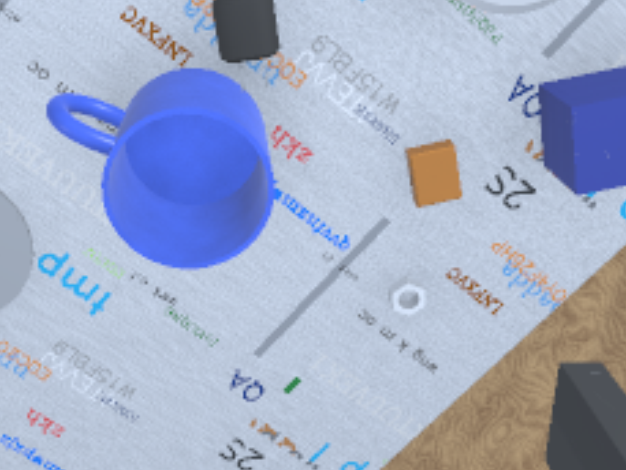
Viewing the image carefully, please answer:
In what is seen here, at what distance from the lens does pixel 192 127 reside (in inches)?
17.93

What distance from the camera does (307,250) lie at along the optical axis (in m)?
0.498

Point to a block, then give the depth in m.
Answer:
(433, 173), 0.472 m

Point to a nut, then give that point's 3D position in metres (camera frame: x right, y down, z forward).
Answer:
(403, 288), at (0.050, 0.031, 0.503)

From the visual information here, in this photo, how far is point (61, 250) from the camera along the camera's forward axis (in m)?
0.481

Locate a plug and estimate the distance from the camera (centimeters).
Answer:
(247, 28), 41.4 centimeters

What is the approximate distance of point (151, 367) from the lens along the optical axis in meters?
0.519

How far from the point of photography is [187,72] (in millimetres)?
437

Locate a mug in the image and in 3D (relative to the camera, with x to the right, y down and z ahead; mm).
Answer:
(179, 165), at (-77, -39, 463)
